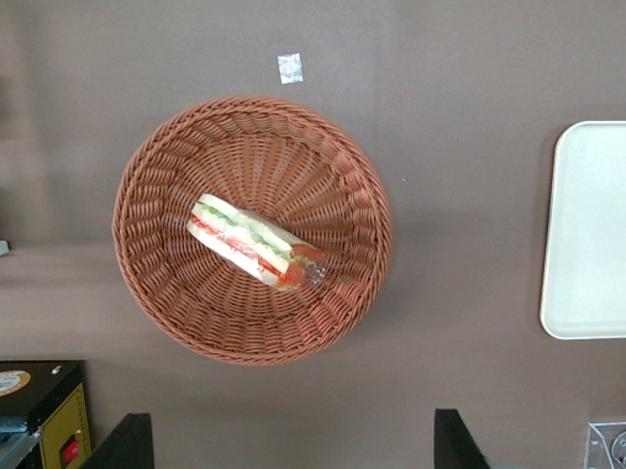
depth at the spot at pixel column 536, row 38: 52.0cm
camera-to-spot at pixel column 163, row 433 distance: 62.2cm
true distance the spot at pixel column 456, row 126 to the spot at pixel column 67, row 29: 43.7cm
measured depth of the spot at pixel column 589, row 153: 54.2cm
